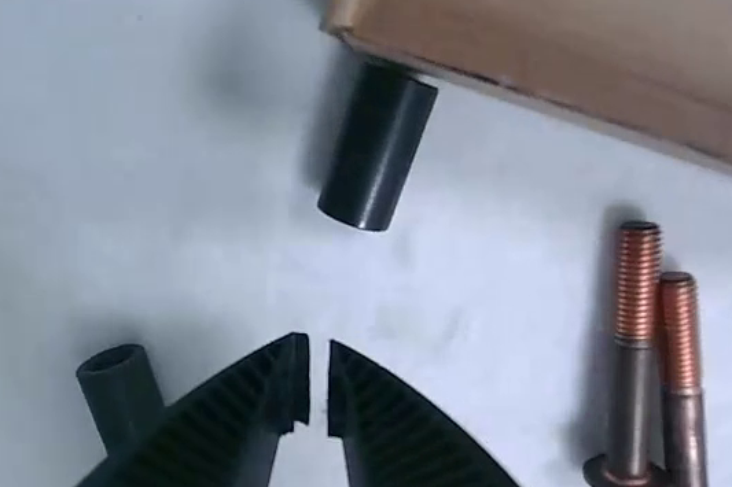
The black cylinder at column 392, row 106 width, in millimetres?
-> 18 mm
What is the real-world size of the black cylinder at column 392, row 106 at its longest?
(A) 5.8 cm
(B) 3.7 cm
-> B
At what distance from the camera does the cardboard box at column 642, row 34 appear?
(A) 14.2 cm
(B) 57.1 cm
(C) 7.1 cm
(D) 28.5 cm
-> A
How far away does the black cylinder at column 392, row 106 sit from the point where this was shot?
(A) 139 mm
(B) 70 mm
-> A
